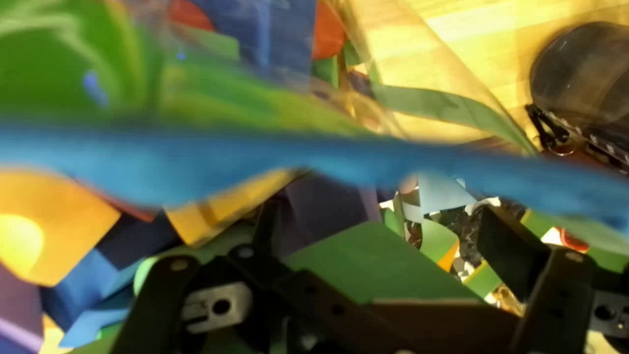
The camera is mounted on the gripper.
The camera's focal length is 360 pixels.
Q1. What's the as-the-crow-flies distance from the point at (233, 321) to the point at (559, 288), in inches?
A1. 3.4 inches

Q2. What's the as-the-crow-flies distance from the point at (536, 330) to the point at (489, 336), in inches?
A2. 0.4 inches

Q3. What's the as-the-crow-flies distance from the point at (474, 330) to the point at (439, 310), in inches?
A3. 0.4 inches

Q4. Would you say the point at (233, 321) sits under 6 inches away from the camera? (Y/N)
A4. Y

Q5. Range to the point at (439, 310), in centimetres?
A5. 9.3 centimetres

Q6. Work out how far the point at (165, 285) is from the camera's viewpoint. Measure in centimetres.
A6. 9.7 centimetres

